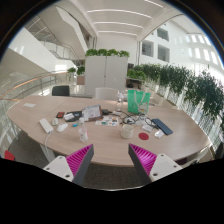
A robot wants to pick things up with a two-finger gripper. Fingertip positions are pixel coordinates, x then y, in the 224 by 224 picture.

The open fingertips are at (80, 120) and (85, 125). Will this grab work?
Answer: Yes

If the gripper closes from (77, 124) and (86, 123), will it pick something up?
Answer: Yes

